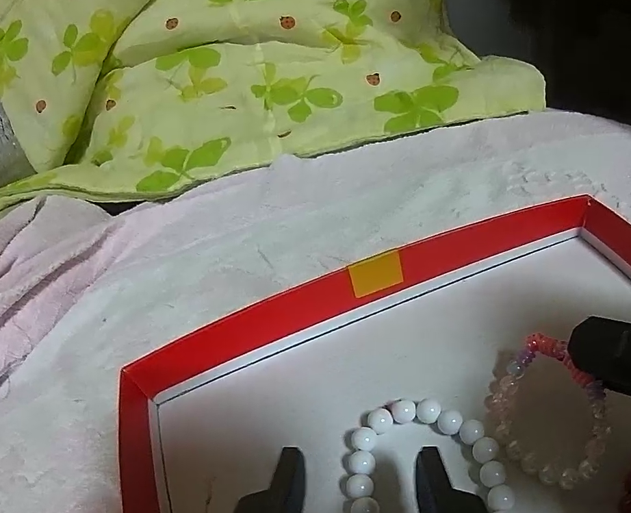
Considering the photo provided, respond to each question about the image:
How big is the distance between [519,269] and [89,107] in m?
0.63

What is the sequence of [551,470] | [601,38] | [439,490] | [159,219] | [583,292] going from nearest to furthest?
[439,490] < [551,470] < [583,292] < [159,219] < [601,38]

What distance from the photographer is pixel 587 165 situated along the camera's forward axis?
1.025 feet

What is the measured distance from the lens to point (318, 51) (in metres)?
0.52

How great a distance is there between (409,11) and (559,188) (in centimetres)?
43.9

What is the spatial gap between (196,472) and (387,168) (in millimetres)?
280

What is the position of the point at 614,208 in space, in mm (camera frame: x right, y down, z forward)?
(217, -48, 253)

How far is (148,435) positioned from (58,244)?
249mm

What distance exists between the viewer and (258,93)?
50.6 centimetres

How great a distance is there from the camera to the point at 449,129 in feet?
1.35

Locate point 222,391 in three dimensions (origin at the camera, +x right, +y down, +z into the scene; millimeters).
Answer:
(-43, 59, 180)

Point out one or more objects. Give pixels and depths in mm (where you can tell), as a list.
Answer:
- white bead bracelet (430, 416)
- green clover-print quilt (193, 24): 507 mm
- red-rimmed white tray (247, 312): 183 mm

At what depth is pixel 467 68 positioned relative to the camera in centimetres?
48.0

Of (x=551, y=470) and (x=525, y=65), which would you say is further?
(x=525, y=65)

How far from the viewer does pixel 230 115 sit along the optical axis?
487 mm

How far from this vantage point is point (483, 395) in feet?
0.49

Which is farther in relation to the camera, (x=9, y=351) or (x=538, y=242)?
(x=9, y=351)

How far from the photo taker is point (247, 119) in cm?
48.0
